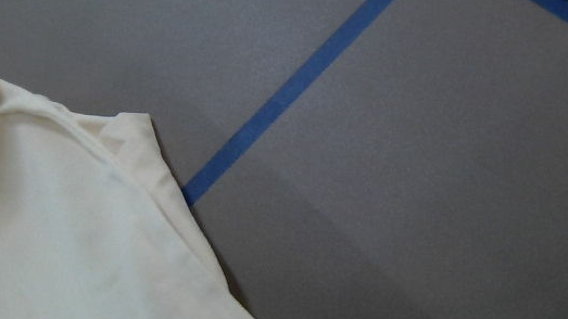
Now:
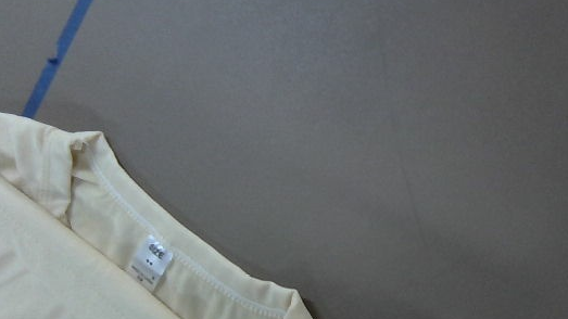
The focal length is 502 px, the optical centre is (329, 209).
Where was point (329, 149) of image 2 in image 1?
out of view
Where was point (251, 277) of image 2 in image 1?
out of view
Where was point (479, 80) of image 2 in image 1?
out of view
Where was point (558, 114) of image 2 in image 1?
out of view
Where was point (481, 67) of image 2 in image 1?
out of view
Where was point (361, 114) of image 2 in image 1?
out of view
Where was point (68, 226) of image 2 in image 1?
out of view
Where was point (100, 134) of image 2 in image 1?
out of view
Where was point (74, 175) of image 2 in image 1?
out of view
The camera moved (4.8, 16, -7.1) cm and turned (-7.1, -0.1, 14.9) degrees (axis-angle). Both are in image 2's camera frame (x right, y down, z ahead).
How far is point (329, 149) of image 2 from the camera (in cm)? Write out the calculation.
Same point in image 1: out of view, so can't triangulate
Depth: about 24.2 cm
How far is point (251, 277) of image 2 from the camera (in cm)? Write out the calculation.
Same point in image 1: out of view, so can't triangulate
Depth: about 24.8 cm
